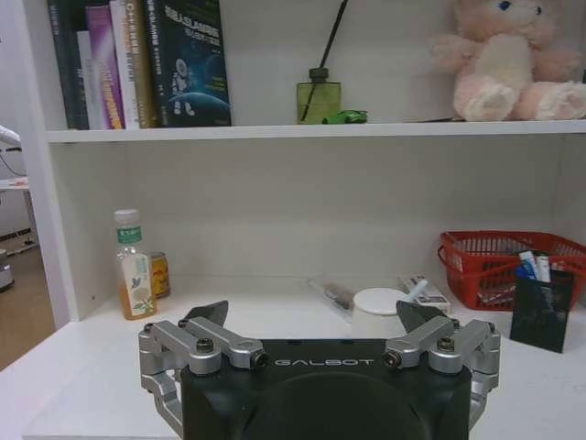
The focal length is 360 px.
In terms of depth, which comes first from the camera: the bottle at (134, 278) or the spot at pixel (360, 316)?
The spot at pixel (360, 316) is closest.
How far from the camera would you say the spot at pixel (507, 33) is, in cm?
Around 62.9 cm.
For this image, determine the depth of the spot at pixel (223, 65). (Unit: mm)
Estimated at 752 mm.
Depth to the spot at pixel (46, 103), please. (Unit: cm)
59.0 cm, roughly.
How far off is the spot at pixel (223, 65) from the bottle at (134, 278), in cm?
46.4 cm or so.
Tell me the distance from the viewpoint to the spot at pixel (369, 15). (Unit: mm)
724 mm from the camera.
